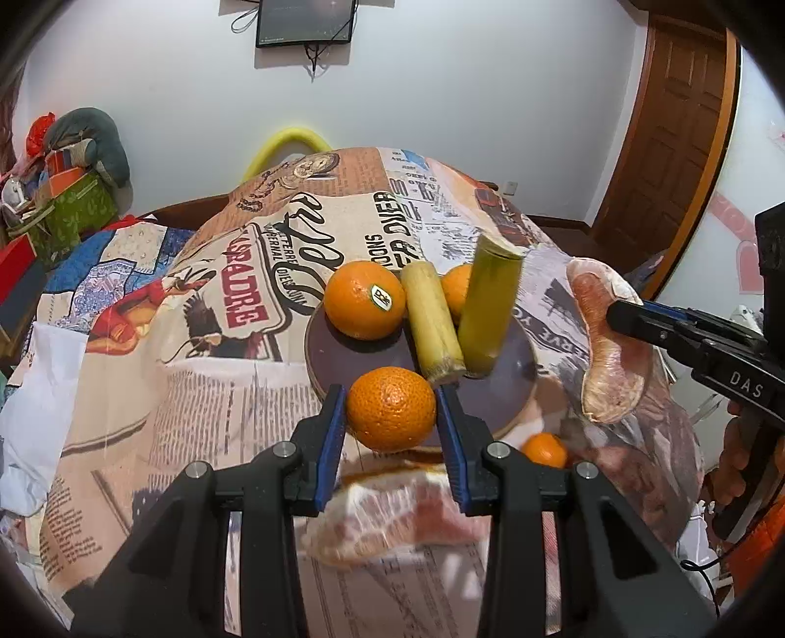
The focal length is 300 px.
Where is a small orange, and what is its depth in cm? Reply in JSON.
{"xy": [391, 404], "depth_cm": 10.4}
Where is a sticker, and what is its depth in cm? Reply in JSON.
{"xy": [380, 295], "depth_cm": 22.5}
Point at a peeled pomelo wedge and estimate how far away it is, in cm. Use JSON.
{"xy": [377, 515], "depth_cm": 14.0}
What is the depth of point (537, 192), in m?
1.736
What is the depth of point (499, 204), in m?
0.595
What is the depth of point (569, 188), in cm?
175.5
